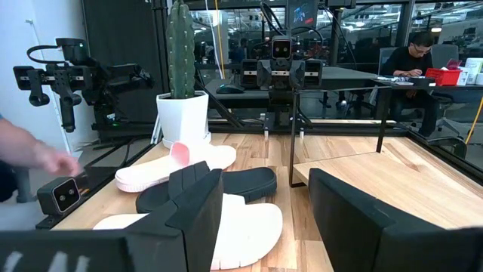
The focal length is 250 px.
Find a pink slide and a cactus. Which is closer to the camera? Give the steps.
Pink slide: at (138, 177), depth ≈ 46.1 cm
Cactus: at (179, 20), depth ≈ 56.7 cm
Comparison: 46.1 < 56.7
Closer: pink slide
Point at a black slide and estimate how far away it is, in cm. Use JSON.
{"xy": [250, 183], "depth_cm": 43.2}
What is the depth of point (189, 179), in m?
0.404
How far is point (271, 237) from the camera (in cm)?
31.0
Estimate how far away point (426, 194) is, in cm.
35.9
